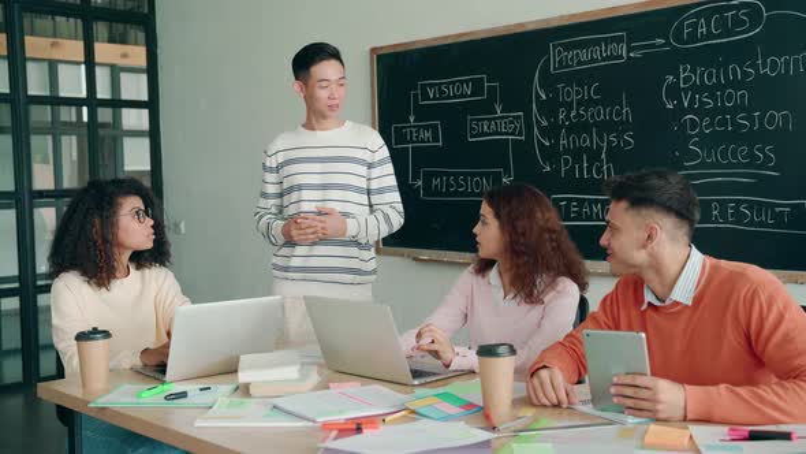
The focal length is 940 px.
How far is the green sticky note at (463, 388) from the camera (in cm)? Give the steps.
Edges: (447, 389), (480, 386)
True span ≈ 7.5 cm
Span in pixels = √((480 - 447)² + (389 - 386)²) = 33 px
Distance from the camera = focal length · true span / span in pixels = 940 · 7.5 / 33 = 213.6 cm
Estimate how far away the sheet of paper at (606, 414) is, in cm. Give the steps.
Edges: (572, 405), (645, 423)
True span ≈ 14.5 cm
Span in pixels = √((645 - 572)² + (423 - 405)²) = 75 px
Distance from the camera = focal length · true span / span in pixels = 940 · 14.5 / 75 = 181.7 cm
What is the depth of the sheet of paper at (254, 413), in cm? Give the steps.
Edges: (193, 423), (315, 424)
True span ≈ 24.9 cm
Span in pixels = √((315 - 193)² + (424 - 423)²) = 122 px
Distance from the camera = focal length · true span / span in pixels = 940 · 24.9 / 122 = 191.9 cm
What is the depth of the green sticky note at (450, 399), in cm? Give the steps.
Edges: (437, 393), (466, 404)
True span ≈ 6.6 cm
Span in pixels = √((466 - 437)² + (404 - 393)²) = 31 px
Distance from the camera = focal length · true span / span in pixels = 940 · 6.6 / 31 = 200.1 cm
